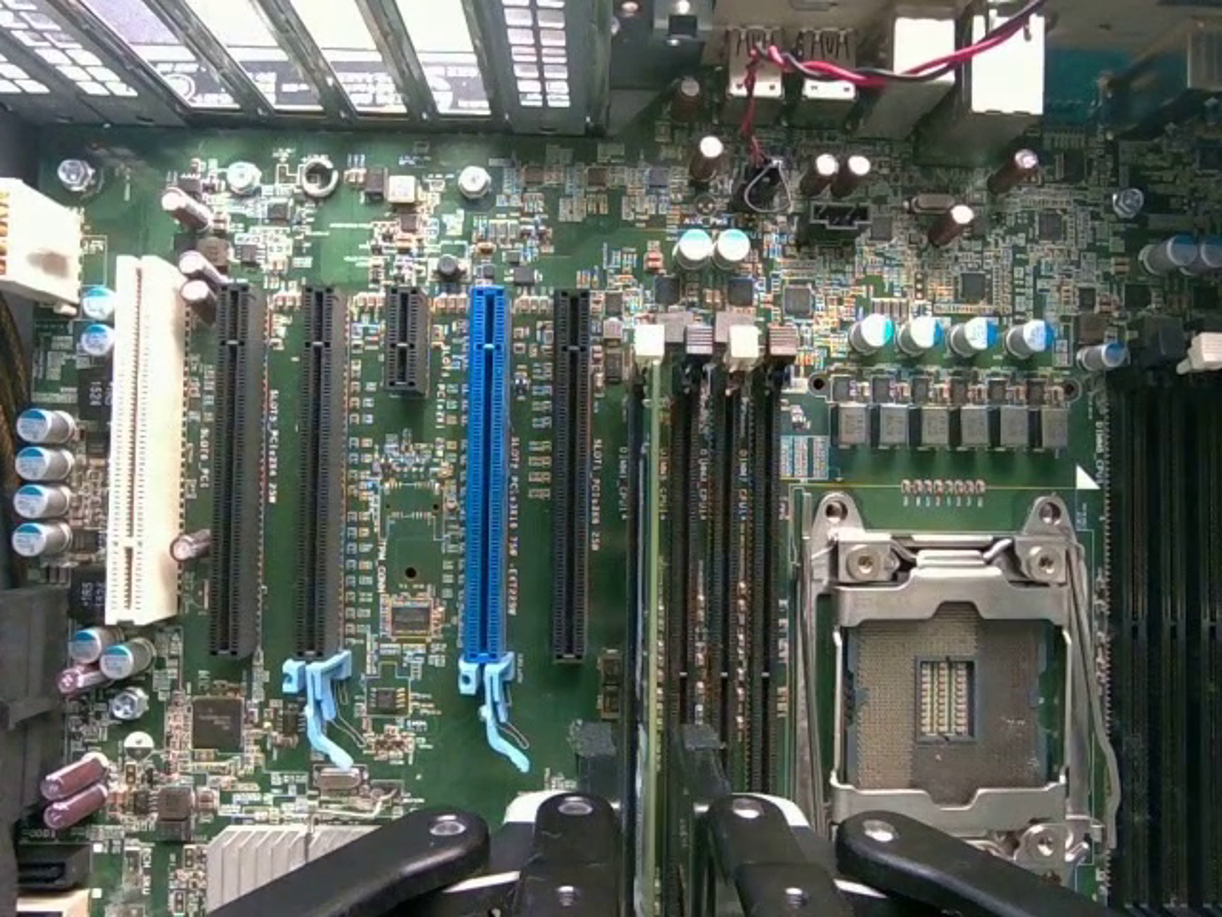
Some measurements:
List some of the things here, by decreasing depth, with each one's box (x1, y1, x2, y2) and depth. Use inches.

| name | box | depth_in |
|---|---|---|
| green computer motherboard | [34, 113, 1195, 917] | 7.8 |
| black expansion slot | [1107, 371, 1222, 915] | 7.7 |
| black expansion slot | [664, 359, 703, 728] | 7.6 |
| black expansion slot | [745, 363, 785, 793] | 7.6 |
| black expansion slot | [706, 369, 743, 772] | 7.5 |
| black expansion slot | [552, 290, 592, 661] | 7.4 |
| black expansion slot | [384, 287, 432, 397] | 7.4 |
| black expansion slot | [208, 283, 267, 659] | 7.2 |
| blue expansion slot | [458, 287, 529, 772] | 7.2 |
| black expansion slot | [296, 287, 348, 657] | 7.2 |
| white expansion slot | [105, 256, 187, 625] | 7.1 |
| silver heatsink | [206, 825, 376, 913] | 7.0 |

